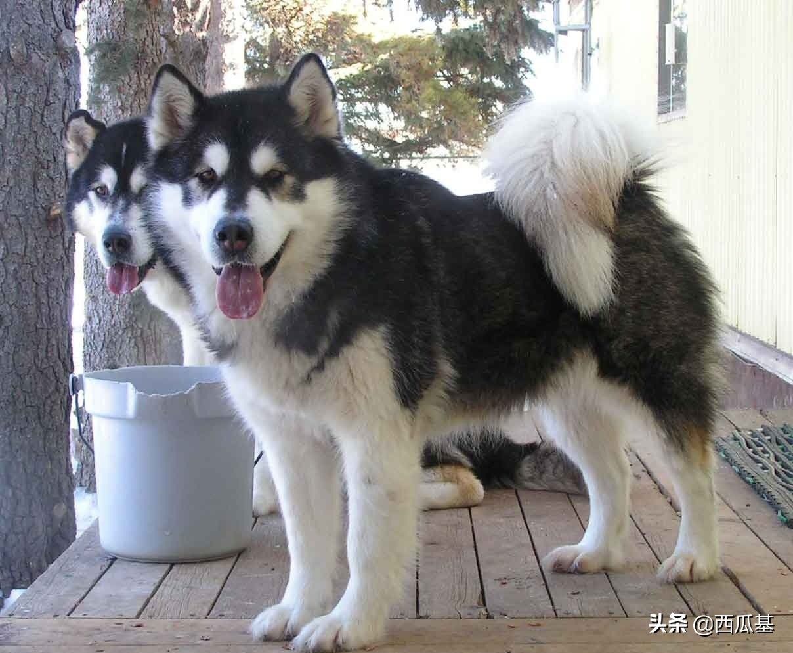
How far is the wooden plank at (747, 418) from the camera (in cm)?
491.0
